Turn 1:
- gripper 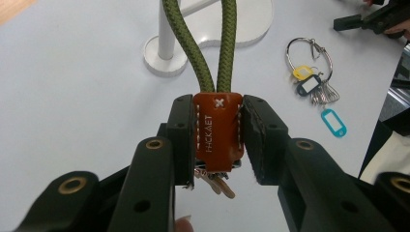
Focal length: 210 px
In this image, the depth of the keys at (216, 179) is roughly 11 centimeters.
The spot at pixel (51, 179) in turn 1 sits 22 centimeters from the camera.
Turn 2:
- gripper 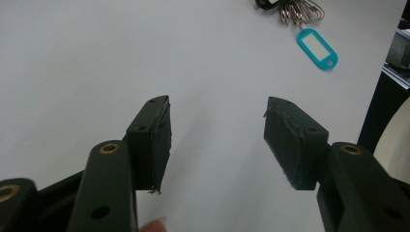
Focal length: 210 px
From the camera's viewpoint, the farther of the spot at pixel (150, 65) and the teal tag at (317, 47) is the teal tag at (317, 47).
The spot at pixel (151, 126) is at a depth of 8 centimeters.
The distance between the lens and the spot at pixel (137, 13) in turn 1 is 30 centimeters.
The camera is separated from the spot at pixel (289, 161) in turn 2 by 9 centimeters.
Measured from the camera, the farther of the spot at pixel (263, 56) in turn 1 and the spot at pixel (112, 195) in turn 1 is the spot at pixel (263, 56) in turn 1.
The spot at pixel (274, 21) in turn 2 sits 21 centimeters from the camera.
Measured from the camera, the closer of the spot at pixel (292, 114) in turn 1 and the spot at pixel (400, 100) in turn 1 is the spot at pixel (292, 114) in turn 1.
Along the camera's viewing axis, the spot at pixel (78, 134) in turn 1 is 24 centimeters out.
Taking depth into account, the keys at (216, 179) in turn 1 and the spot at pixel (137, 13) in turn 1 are 29 centimeters apart.
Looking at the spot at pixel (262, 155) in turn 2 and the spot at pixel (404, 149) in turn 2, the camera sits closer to the spot at pixel (262, 155) in turn 2.
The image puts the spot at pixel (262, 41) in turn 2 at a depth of 20 centimeters.
